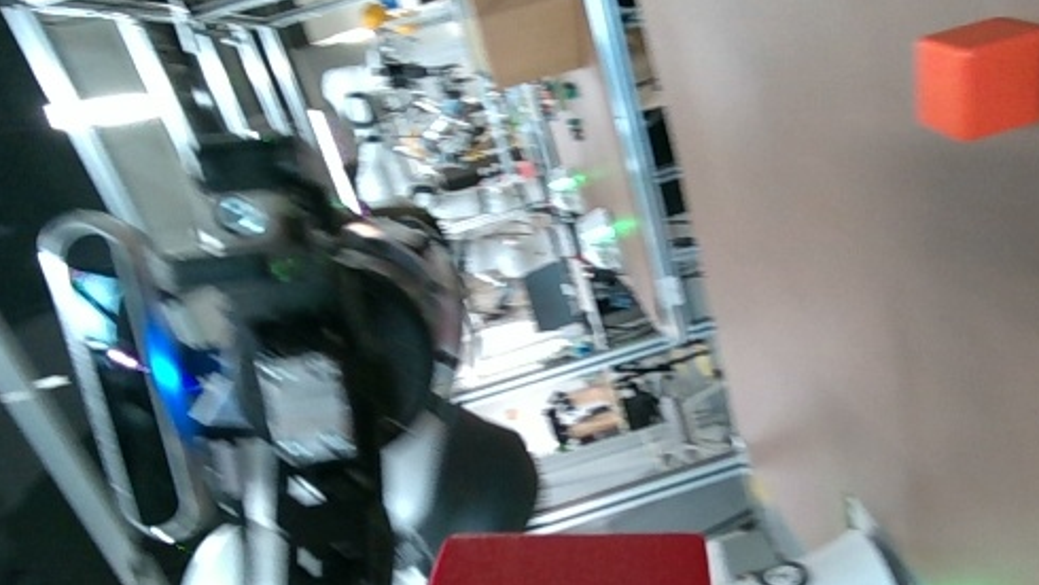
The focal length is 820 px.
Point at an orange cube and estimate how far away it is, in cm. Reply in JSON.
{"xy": [982, 73], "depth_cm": 43.3}
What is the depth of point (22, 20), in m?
1.75
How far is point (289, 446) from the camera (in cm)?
30.2
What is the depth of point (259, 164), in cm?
30.0
